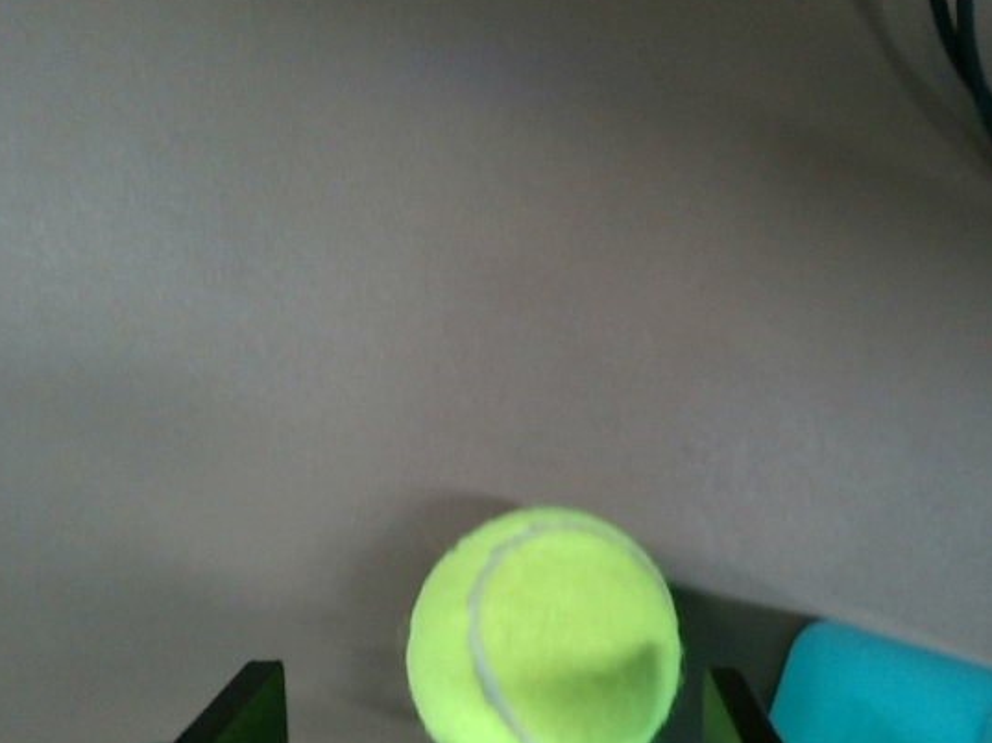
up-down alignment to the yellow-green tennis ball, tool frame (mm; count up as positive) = 11
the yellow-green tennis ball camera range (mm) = 152
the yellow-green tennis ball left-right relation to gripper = right
